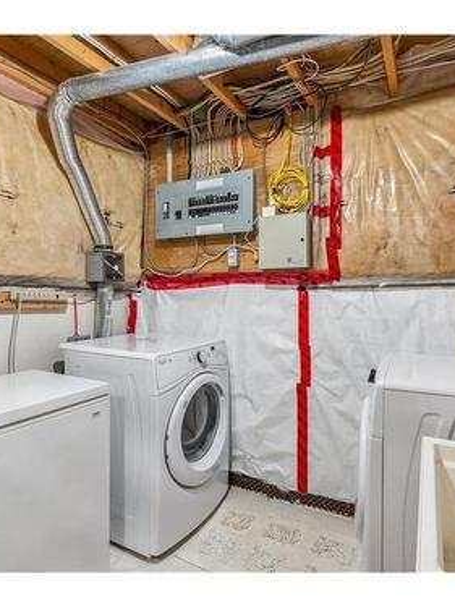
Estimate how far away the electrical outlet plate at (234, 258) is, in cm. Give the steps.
Endpoints: (233, 244), (233, 269)
Physical span ≈ 15.8 cm
Span in pixels = 269 - 244 = 25 px
Focal length ≈ 360 px
Depth = focal length * physical span / span in pixels = 360 * 15.8 / 25 = 227.5 cm
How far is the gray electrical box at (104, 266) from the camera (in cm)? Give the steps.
Endpoints: (84, 266), (125, 266)
Physical span ≈ 24.6 cm
Span in pixels = 125 - 84 = 41 px
Depth = focal length * physical span / span in pixels = 360 * 24.6 / 41 = 216.0 cm
